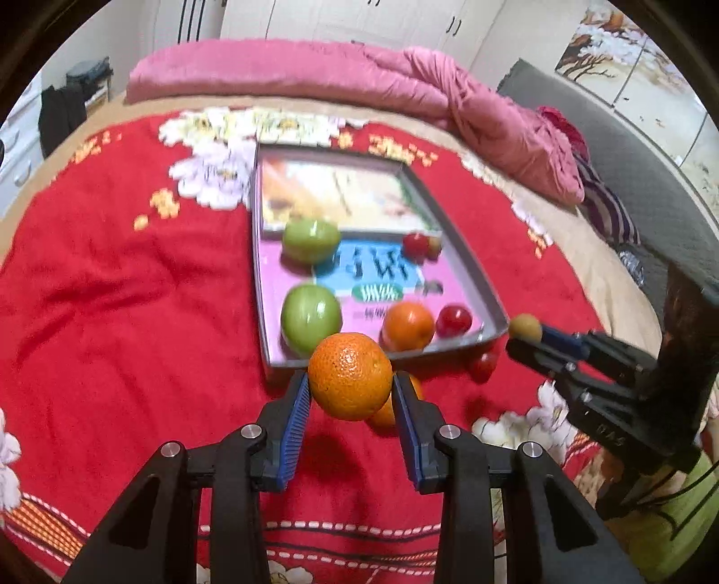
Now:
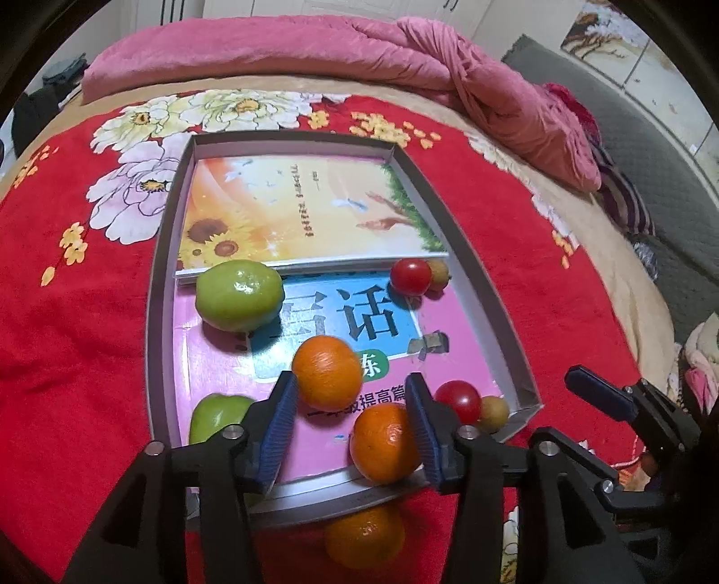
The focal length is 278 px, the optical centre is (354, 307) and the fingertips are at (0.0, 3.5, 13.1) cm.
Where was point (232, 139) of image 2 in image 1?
[284, 149]
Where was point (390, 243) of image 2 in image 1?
[401, 225]
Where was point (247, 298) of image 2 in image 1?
[318, 240]
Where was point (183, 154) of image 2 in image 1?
[254, 157]
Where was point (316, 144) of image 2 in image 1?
[345, 158]
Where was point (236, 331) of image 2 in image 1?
[306, 262]
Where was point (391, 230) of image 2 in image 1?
[402, 218]
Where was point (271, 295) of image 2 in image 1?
[334, 239]
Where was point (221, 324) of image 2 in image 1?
[300, 254]
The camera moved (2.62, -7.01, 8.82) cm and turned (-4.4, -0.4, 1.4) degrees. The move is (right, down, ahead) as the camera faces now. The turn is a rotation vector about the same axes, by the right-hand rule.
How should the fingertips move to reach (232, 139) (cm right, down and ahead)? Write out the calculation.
In image 1: (284, 149)
Lens distortion: too large to triangulate
Depth ≈ 21.6 cm
Right of the camera ≈ -12.0 cm
Down from the camera ≈ -16.5 cm
From the fingertips = (right, down, depth) - fingertips = (-12.0, -16.5, 21.6) - (0.0, 3.5, 13.1) = (-12.0, -20.0, 8.5) cm
Between the fingers? no
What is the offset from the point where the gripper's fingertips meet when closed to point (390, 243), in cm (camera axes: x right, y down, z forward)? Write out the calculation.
In image 1: (401, 225)
Lens distortion: too large to triangulate
Depth ≈ 20.9 cm
Right of the camera = (x - centre x) × depth / focal length = (390 - 354) × 20.9 / 278 = 2.7 cm
Down from the camera = (y - centre y) × depth / focal length = (243 - 307) × 20.9 / 278 = -4.8 cm
From the fingertips = (right, down, depth) - fingertips = (2.7, -4.8, 20.9) - (0.0, 3.5, 13.1) = (2.7, -8.3, 7.8) cm
Between the fingers? no
